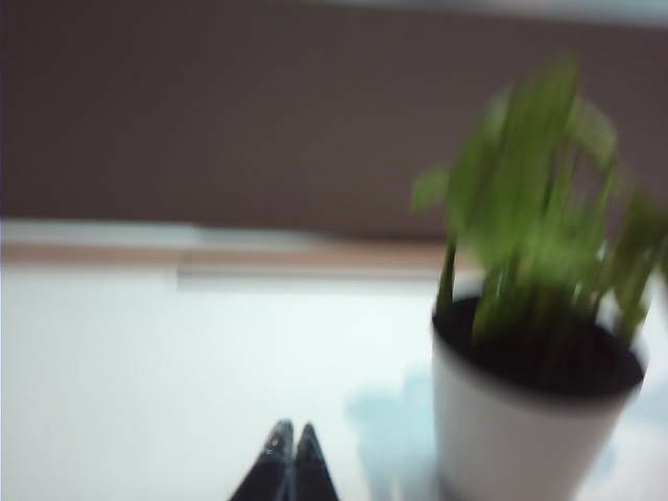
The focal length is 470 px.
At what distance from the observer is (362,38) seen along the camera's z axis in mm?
640

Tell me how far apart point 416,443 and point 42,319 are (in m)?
0.435

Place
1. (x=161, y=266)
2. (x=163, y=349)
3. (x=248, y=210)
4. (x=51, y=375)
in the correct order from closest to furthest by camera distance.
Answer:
(x=51, y=375), (x=163, y=349), (x=161, y=266), (x=248, y=210)

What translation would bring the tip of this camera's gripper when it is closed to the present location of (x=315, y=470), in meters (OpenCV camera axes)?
(0.005, -0.001, -0.014)

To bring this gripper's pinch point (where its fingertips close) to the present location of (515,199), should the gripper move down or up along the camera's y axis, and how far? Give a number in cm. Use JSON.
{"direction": "up", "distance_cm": 6.1}

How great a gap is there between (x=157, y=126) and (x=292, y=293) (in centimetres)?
30.8

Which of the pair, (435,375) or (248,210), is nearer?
(435,375)

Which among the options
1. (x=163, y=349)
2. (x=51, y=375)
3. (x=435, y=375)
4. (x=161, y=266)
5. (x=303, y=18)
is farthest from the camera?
(x=161, y=266)

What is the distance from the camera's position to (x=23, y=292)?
23.35 inches

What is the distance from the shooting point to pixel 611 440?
0.417 meters

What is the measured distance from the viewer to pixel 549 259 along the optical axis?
8.58 inches

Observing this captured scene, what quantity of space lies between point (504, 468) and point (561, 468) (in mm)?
33

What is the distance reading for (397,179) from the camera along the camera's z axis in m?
0.728

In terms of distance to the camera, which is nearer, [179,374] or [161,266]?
[179,374]

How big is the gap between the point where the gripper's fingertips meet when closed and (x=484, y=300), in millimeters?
199

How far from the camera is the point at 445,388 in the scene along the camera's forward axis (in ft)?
1.024

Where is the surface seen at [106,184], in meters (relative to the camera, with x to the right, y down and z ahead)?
(-0.349, -0.100, 0.706)

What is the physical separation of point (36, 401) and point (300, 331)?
0.259 meters

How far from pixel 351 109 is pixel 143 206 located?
346 mm

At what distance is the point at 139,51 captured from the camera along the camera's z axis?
24.80 inches

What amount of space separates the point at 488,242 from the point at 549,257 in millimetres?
28

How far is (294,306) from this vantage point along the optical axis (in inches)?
23.60

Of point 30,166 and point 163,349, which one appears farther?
point 30,166

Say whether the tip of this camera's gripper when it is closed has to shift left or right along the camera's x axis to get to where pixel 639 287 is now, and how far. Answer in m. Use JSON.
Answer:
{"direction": "right", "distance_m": 0.154}

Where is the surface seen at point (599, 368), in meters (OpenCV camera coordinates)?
(0.156, 0.071, 0.289)

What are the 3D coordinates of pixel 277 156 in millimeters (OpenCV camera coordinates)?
(-97, -142, 702)

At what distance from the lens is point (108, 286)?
0.619 meters
